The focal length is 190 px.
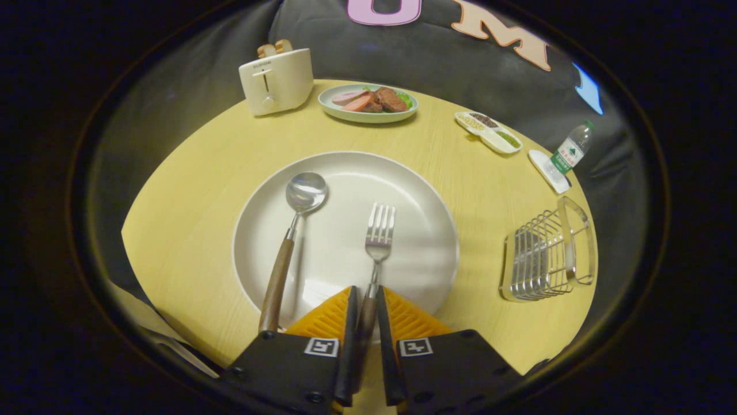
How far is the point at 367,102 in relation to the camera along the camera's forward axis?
0.936 feet

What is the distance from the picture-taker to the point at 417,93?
46.8cm

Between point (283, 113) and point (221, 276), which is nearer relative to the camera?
point (221, 276)

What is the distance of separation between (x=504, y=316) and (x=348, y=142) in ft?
1.163

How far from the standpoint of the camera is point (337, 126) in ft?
0.986

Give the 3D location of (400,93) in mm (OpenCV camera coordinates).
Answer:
(68, -343, 371)

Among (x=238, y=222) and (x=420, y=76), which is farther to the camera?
(x=420, y=76)

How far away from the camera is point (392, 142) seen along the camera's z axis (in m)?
0.286

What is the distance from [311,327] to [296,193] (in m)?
0.150

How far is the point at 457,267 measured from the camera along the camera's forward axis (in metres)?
0.150

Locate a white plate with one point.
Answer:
(414, 190)

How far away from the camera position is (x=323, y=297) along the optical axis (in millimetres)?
152

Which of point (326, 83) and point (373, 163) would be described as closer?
point (373, 163)

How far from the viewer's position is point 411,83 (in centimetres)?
48.1

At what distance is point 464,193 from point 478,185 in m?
0.042

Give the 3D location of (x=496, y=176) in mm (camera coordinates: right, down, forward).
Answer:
(214, -76, 272)

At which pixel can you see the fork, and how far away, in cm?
(378, 235), 18.4 cm

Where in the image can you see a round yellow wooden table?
(190, 190)

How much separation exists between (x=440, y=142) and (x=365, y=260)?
0.898 feet

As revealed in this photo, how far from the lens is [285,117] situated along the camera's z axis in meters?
0.317
